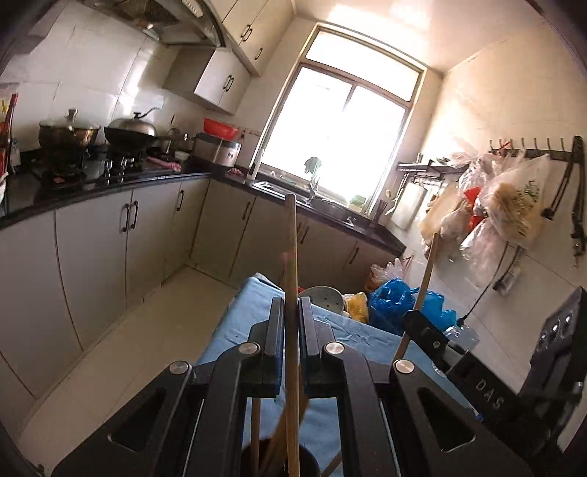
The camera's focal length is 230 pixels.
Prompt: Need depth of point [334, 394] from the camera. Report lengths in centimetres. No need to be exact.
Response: Roughly 7 centimetres

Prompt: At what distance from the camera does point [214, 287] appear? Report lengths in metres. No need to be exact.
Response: Roughly 1.57 metres

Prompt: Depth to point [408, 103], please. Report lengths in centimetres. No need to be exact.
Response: Roughly 160 centimetres

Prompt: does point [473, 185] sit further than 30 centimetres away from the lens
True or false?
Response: True

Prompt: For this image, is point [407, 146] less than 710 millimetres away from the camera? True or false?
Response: False

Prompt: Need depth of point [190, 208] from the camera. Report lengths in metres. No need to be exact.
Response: Roughly 1.33 metres

